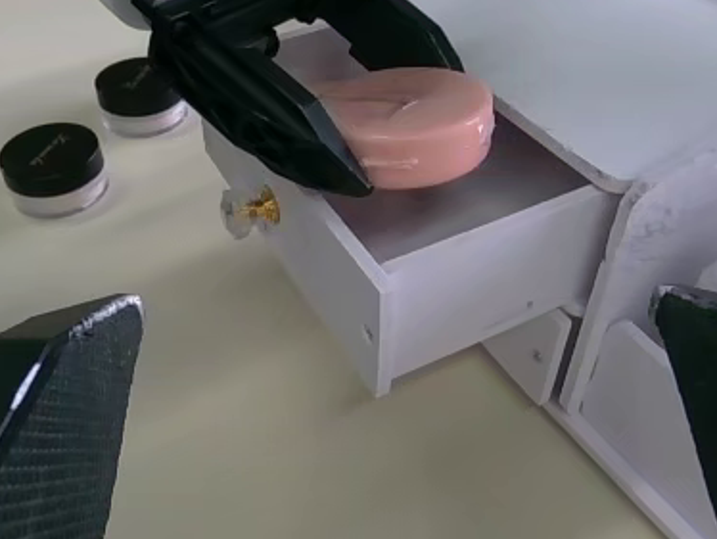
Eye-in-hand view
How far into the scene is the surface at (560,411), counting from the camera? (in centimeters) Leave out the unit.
29.1
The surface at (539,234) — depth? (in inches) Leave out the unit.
8.8
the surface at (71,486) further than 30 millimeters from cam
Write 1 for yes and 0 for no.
1
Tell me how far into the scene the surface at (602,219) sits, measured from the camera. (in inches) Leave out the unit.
9.1
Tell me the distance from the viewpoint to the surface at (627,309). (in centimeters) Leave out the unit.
25.5
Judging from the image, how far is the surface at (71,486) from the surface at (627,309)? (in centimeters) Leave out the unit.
21.6
